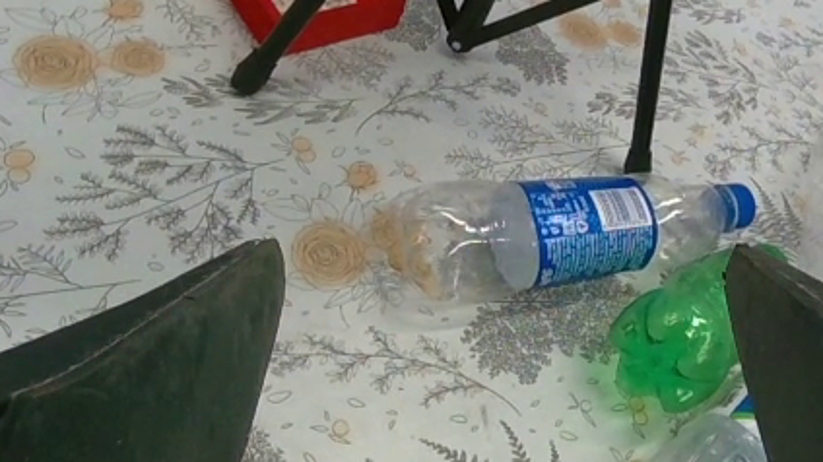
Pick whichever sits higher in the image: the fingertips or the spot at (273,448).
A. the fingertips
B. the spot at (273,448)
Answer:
A.
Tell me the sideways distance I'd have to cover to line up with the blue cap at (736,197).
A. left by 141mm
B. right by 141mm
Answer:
B.
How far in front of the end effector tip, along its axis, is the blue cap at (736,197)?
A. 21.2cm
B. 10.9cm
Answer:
A.
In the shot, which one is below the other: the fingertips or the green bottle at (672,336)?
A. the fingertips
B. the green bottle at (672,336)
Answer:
B.
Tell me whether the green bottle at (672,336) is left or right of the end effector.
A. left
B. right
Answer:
B.
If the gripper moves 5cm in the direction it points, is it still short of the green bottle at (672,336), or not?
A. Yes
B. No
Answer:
A.
